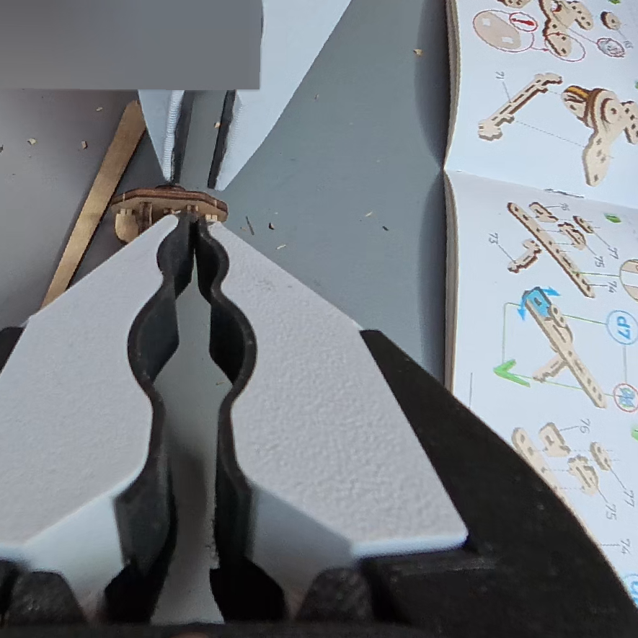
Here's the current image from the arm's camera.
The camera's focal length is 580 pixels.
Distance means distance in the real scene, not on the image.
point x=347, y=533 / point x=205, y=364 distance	0.097 m.
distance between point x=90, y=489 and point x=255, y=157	0.140 m.
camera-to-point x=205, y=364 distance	0.159 m.
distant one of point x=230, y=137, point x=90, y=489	Point x=230, y=137.
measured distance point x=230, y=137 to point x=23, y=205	0.068 m.
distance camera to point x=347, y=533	0.070 m.
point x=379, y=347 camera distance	0.097 m.
